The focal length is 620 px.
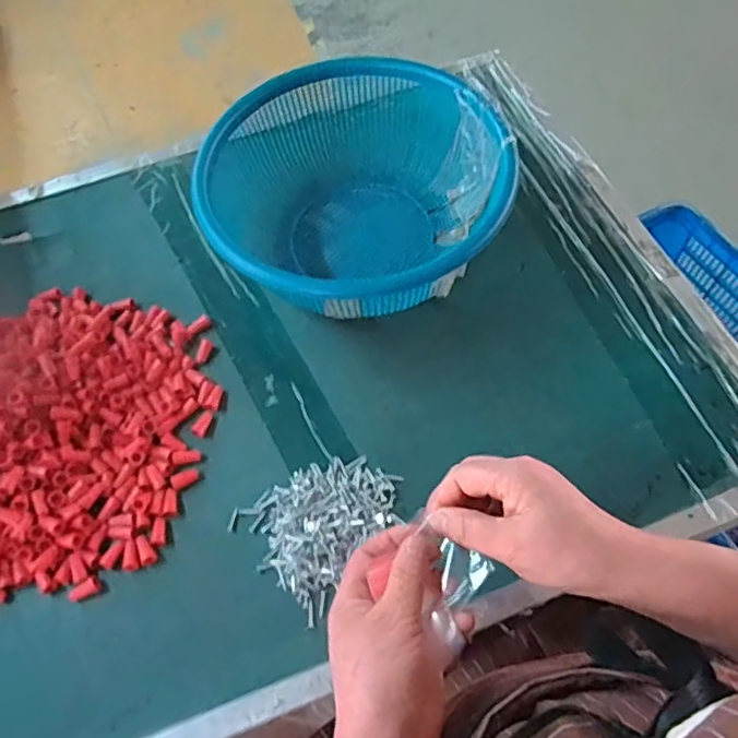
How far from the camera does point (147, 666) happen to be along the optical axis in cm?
46.7

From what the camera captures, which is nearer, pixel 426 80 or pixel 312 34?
pixel 426 80

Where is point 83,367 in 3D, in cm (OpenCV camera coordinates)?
(-25.7, -0.1, 55.7)

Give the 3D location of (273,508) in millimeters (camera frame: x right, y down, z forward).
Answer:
(-79, 115, 512)

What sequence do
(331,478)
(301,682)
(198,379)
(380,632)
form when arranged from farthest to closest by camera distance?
(198,379), (331,478), (301,682), (380,632)

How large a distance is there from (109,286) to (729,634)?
23.67 inches

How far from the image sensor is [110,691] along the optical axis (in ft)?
1.521

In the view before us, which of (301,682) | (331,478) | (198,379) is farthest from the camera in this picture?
(198,379)

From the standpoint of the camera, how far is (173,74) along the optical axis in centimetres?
206.4

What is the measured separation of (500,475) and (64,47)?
94.43 inches

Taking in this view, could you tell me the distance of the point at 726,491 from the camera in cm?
50.4

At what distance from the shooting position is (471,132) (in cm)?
60.6

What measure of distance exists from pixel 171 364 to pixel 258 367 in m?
0.080

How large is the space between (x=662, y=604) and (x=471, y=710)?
0.425 feet

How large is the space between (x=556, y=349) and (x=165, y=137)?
170.2cm

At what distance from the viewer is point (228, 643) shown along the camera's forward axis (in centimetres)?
47.3

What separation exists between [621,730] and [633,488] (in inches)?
9.72

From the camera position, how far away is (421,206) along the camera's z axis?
0.664 m

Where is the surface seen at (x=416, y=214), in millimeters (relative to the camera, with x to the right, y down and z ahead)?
(50, -164, 657)

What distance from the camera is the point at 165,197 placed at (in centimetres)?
69.8

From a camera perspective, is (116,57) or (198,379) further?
(116,57)

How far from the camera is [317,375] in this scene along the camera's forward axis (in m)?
0.576

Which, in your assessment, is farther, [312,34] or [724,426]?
[312,34]
